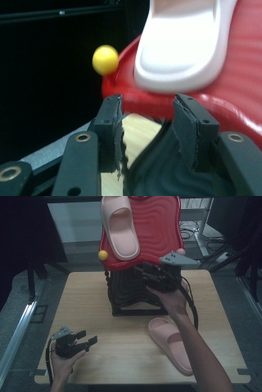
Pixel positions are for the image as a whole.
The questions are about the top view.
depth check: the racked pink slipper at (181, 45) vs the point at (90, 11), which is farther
the point at (90, 11)
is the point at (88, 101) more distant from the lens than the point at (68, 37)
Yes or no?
yes
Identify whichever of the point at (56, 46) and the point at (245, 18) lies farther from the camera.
the point at (56, 46)
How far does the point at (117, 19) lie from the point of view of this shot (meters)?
1.423 m
